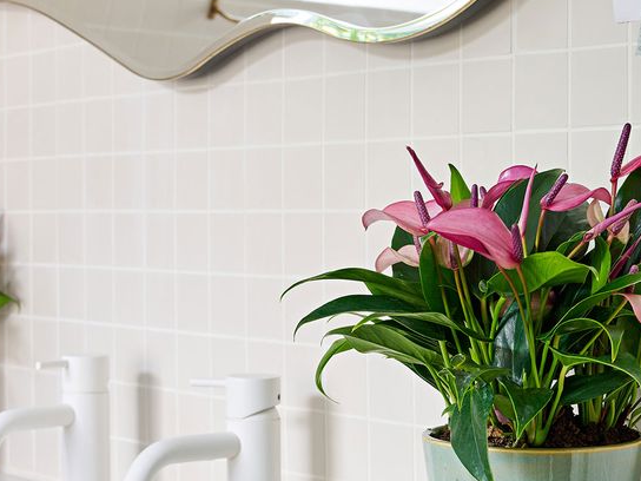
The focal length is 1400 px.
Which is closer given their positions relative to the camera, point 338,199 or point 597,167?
point 597,167

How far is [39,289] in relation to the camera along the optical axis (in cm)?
169

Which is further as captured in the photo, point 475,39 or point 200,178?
point 200,178

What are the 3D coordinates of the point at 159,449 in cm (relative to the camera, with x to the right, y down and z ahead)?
(-14, 18, 122)

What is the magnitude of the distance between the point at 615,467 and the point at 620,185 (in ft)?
0.74

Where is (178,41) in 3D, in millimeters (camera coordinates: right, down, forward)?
(-146, -204, 1433)

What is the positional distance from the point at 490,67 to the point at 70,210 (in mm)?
654

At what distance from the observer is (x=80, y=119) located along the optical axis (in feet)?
5.30

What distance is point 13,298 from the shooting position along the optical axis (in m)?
1.72

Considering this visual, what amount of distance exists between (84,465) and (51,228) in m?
0.33

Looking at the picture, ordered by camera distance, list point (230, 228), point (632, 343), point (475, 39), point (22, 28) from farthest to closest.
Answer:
point (22, 28) → point (230, 228) → point (475, 39) → point (632, 343)

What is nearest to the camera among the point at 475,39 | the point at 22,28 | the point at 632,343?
the point at 632,343

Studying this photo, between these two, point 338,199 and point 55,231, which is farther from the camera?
point 55,231

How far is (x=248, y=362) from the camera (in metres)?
1.40

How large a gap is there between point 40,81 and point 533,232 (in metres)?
0.88

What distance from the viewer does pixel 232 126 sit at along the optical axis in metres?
1.41

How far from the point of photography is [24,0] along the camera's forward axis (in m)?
1.65

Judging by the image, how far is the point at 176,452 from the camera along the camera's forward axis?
1230 mm

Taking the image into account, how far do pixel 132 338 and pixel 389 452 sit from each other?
1.35ft

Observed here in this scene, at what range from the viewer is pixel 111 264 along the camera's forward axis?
1.58 metres

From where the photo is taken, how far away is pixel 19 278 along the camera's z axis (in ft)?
5.64

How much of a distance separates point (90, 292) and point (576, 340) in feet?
2.62

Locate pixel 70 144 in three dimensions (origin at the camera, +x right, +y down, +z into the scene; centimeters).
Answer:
(-29, -11, 163)
